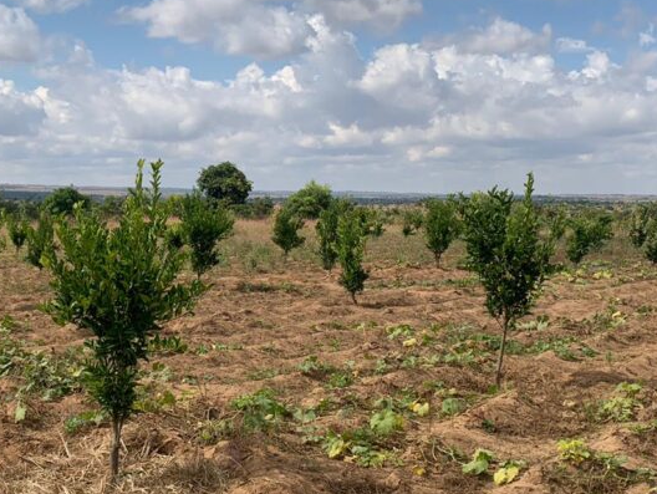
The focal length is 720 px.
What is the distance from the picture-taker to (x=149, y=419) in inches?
376

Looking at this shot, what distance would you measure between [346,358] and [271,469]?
20.9 feet

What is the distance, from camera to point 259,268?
30.4 m

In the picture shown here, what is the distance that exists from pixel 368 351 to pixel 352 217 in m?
10.7

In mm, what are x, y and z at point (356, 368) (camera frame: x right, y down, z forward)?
(457, 2213, 13262)

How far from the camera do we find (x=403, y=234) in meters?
50.0

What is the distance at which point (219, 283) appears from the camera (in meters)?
24.9

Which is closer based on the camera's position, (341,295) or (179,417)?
(179,417)

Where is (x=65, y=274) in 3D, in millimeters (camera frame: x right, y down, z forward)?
(-2702, 288, 7060)

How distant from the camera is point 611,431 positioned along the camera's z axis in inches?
411

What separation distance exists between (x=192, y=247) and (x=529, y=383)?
1231 cm

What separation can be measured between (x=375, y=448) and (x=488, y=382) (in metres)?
4.32

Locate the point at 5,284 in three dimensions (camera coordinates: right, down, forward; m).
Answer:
(-11.02, 1.30, 23.15)

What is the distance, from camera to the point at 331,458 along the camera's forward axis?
889cm

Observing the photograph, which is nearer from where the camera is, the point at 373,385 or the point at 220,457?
the point at 220,457

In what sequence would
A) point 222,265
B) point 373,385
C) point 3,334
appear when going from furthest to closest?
point 222,265
point 3,334
point 373,385

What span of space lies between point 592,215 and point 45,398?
39.4 metres

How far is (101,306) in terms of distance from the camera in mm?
7024

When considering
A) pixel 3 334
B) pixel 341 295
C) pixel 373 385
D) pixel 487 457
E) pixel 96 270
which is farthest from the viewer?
pixel 341 295

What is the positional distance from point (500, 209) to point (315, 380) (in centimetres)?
438

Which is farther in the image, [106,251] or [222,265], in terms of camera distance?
[222,265]

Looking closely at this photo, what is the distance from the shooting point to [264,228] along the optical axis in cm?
5672

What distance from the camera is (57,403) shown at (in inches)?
401
